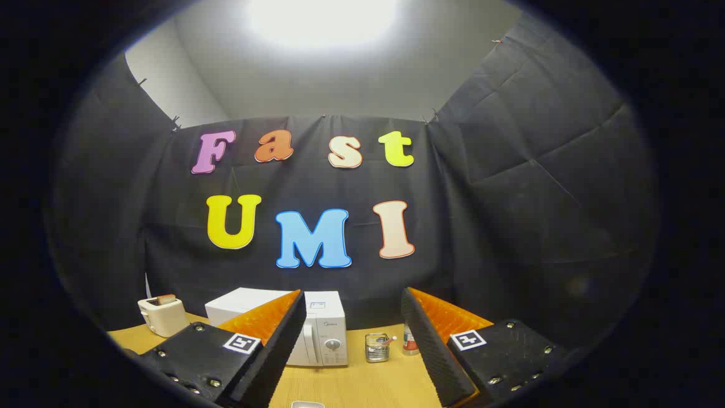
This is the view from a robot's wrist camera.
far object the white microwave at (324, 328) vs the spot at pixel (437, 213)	spot at pixel (437, 213)
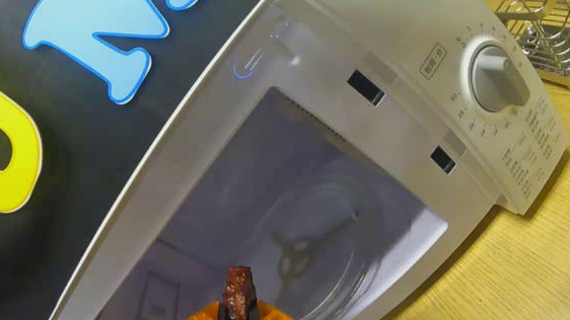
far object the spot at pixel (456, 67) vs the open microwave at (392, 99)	open microwave at (392, 99)
